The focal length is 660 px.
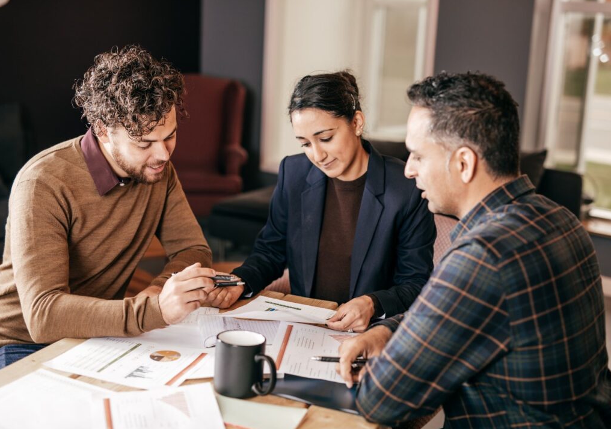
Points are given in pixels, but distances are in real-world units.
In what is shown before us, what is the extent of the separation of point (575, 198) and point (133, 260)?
2.62 m

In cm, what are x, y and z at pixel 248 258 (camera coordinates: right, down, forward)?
(-19, 14, 213)

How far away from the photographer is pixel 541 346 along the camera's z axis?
118 cm

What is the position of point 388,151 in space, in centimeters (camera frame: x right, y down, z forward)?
(46, -35, 365)

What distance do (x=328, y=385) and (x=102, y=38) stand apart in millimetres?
4996

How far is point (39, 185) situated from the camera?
5.55 ft

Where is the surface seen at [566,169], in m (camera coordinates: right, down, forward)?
(1.84, -0.32, 4.65)

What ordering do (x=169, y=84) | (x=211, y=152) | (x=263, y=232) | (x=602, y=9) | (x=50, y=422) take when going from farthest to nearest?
(x=211, y=152) → (x=602, y=9) → (x=263, y=232) → (x=169, y=84) → (x=50, y=422)

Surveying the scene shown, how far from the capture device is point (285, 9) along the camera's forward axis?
538cm

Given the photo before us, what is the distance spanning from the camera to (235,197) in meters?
4.55

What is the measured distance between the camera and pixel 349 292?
2.10 m

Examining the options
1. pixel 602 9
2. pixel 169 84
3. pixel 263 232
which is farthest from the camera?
pixel 602 9

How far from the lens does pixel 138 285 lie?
410 centimetres

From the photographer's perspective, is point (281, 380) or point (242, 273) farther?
point (242, 273)

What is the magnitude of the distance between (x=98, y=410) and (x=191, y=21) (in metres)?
5.59

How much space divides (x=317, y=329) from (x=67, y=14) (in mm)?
4634

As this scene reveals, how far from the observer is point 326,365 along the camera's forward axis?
142 centimetres

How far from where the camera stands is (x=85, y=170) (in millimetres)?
1805

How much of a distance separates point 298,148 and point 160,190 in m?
3.62

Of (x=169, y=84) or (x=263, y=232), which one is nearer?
(x=169, y=84)

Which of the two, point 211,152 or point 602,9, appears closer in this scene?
point 602,9

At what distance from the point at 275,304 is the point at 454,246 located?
2.37 feet

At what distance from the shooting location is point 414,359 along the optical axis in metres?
1.17
